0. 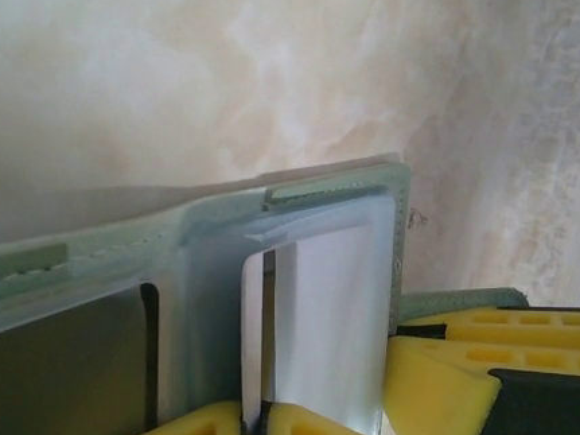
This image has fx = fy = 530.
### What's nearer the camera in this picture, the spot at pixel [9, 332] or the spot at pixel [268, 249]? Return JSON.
{"estimate": "spot at pixel [9, 332]"}

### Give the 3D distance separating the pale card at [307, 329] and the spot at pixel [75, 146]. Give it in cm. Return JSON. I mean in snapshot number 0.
{"estimate_cm": 6.9}

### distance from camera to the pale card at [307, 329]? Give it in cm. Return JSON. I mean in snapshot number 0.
{"estimate_cm": 11.8}

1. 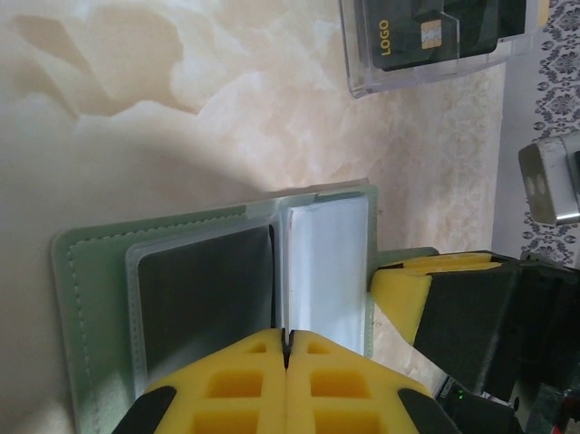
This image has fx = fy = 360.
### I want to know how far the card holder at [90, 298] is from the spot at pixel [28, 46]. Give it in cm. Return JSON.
{"estimate_cm": 5.7}

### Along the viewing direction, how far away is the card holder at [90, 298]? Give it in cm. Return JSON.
{"estimate_cm": 8.7}

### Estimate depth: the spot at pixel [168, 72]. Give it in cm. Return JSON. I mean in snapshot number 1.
{"estimate_cm": 9.8}

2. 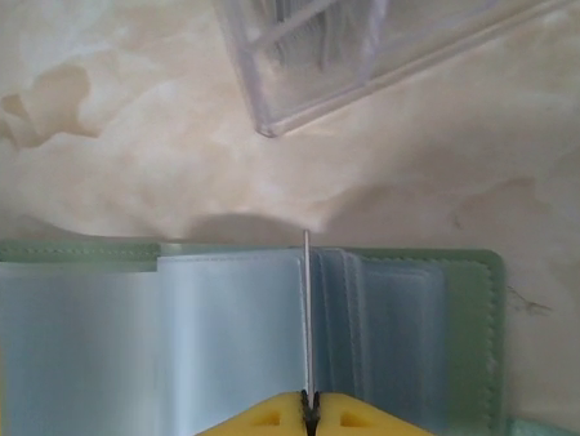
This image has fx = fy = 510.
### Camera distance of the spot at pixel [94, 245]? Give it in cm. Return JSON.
{"estimate_cm": 17.1}

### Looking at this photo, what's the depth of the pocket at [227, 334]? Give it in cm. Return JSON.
{"estimate_cm": 14.5}

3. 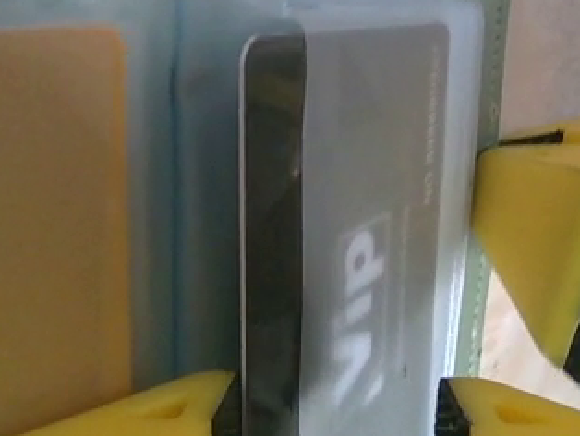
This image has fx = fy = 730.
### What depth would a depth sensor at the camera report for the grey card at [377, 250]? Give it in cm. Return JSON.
{"estimate_cm": 11.2}

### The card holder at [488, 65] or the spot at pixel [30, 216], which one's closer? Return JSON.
{"estimate": "spot at pixel [30, 216]"}

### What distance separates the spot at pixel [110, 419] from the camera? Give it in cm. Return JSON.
{"estimate_cm": 7.9}

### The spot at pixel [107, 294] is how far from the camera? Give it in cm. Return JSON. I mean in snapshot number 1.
{"estimate_cm": 8.9}

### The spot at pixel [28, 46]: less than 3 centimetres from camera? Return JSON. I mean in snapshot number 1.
{"estimate": false}

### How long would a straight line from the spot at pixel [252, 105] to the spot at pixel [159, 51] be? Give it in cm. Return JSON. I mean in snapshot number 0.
{"estimate_cm": 2.2}

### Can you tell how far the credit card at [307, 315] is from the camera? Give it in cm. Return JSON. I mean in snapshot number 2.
{"estimate_cm": 13.4}

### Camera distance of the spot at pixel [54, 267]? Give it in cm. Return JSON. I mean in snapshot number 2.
{"estimate_cm": 16.8}

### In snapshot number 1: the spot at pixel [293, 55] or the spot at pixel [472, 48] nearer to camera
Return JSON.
{"estimate": "spot at pixel [293, 55]"}

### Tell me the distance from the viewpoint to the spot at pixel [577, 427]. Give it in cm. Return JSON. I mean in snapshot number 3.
{"estimate_cm": 7.6}

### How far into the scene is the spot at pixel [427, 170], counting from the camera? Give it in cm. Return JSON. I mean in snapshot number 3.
{"estimate_cm": 12.1}

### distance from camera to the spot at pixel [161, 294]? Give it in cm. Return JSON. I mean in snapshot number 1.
{"estimate_cm": 9.9}

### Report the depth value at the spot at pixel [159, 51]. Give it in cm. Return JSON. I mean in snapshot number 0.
{"estimate_cm": 7.5}

